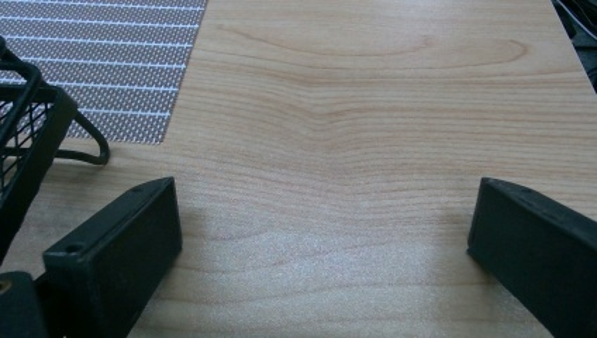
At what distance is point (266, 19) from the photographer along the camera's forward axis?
0.145 metres

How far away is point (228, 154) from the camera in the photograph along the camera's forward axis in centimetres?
11.2

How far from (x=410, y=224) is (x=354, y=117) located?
1.79 inches

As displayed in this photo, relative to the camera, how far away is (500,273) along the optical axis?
7.6 centimetres

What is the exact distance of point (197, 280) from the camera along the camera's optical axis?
0.304 ft

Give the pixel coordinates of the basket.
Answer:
(27, 127)

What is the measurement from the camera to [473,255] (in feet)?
0.311

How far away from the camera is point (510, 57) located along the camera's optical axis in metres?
0.134

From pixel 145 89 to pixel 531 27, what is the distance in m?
0.176

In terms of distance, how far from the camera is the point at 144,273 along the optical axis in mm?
67

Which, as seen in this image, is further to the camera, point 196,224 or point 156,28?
point 156,28

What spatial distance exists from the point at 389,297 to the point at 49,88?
11.2cm

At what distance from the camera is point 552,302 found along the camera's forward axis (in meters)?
0.063

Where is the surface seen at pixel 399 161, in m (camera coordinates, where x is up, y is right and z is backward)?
(0.003, 0.037, -0.111)

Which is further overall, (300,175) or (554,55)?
(554,55)

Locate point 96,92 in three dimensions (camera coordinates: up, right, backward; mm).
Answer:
(31, -82, -124)

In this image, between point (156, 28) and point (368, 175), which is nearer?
point (368, 175)

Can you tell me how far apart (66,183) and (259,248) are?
0.073 meters
